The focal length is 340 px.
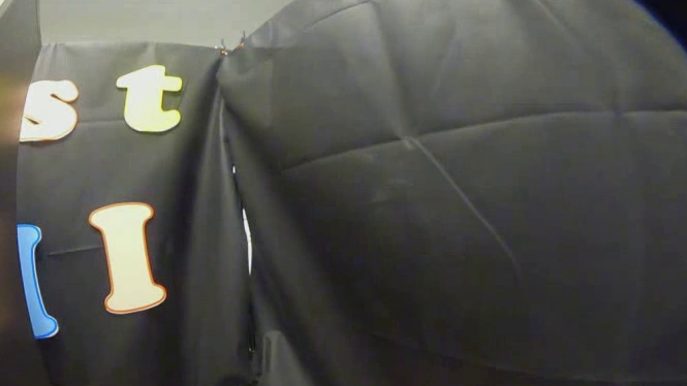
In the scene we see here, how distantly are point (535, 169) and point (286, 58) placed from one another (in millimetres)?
673

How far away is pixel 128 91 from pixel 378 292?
934mm

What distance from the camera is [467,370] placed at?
16.78 inches

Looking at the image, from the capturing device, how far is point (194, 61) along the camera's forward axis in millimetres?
1025

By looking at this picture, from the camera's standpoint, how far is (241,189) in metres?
0.930

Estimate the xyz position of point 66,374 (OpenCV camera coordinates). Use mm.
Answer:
(-648, 459, 466)

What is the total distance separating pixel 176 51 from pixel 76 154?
22.51 inches

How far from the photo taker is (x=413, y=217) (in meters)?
0.518

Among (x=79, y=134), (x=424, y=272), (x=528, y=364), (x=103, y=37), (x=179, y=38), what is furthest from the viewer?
(x=179, y=38)

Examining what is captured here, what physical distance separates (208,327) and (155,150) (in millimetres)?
601

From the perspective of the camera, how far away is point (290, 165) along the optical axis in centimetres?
75.9

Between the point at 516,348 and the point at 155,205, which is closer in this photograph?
the point at 516,348

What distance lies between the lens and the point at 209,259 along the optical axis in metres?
0.851

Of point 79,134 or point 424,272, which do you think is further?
point 79,134

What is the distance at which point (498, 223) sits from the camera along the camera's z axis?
1.376ft

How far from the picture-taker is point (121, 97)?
0.802 meters

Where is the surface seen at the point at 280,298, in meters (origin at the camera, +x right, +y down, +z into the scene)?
(-0.162, 0.316, 0.821)

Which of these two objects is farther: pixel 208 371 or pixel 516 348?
pixel 208 371

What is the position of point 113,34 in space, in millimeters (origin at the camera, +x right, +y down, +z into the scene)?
(-725, -710, 851)

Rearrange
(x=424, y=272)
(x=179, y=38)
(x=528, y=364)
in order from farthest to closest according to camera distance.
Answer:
(x=179, y=38) → (x=424, y=272) → (x=528, y=364)

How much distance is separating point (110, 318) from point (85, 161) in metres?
0.477

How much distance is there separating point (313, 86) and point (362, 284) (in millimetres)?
491

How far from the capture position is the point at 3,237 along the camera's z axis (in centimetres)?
32.6
